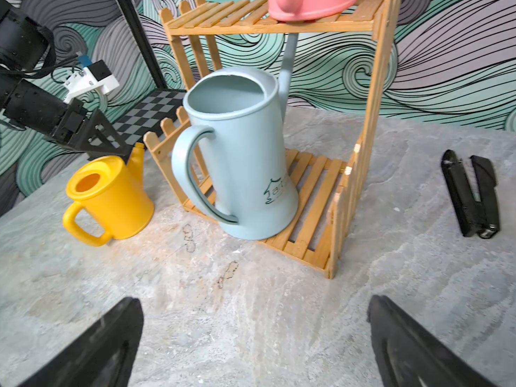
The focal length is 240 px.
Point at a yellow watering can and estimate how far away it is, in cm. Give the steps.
Location: (110, 198)
Edges: (95, 159), (118, 239)
Size in the image = √((118 - 95)² + (239 - 159)²) = 83 px
Real size ≈ 14.2 cm
Distance = focal length × real size / size in the image = 240 × 14.2 / 83 = 41.1 cm
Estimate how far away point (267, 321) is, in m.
0.313
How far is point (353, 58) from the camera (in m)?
0.540
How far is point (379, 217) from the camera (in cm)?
37.6
